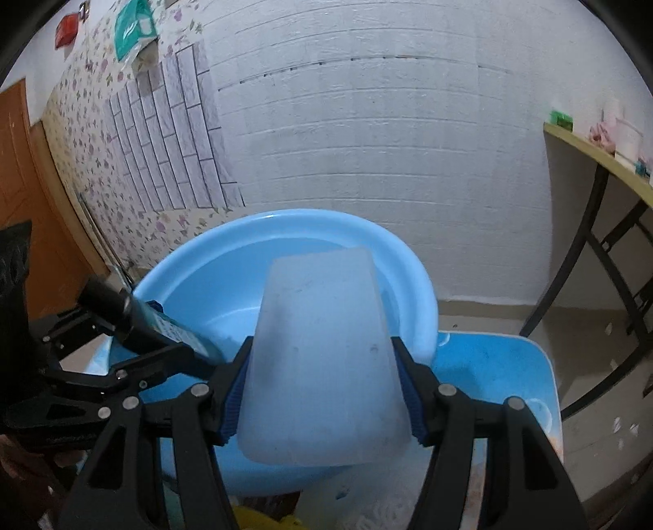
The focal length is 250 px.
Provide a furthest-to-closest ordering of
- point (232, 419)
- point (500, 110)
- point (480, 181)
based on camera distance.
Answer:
point (480, 181) → point (500, 110) → point (232, 419)

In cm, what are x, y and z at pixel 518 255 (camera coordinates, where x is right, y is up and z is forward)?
(62.8, 6.3, 62.9)

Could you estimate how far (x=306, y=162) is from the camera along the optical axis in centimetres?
63.5

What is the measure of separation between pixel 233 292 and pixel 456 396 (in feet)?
0.831

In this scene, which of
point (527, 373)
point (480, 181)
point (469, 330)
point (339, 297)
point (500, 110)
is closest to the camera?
point (339, 297)

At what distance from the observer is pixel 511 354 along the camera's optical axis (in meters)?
0.194

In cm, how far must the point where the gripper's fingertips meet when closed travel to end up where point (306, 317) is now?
2.3

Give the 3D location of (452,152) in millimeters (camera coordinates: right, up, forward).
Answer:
(318, 305, 507)

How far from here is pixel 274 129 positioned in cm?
58.4

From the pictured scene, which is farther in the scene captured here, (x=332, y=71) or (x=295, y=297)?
(x=332, y=71)

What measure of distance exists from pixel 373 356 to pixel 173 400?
0.257 ft

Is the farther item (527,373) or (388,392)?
(527,373)

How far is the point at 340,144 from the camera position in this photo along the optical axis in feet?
1.895

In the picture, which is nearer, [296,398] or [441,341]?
[296,398]

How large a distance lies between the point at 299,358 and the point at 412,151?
60.3 cm

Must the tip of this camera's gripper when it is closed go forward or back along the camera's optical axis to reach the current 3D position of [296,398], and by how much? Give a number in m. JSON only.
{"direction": "back", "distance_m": 0.040}

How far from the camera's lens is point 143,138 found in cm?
65.8

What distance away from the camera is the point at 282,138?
1.966 ft

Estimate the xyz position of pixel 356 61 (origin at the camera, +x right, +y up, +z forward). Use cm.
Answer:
(7.5, 49.2, 41.5)

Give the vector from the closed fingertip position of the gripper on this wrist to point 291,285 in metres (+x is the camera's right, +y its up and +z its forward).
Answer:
(-0.018, 0.031, 0.003)

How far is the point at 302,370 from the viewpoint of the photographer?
0.097 m

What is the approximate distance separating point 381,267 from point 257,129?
0.601m

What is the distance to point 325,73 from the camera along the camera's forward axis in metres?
0.452

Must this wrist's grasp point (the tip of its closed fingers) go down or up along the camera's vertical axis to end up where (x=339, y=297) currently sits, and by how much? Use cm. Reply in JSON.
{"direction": "up", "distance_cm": 2.6}

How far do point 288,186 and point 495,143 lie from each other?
1.940 ft

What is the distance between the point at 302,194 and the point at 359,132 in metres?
0.251

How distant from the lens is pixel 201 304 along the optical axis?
0.814 feet
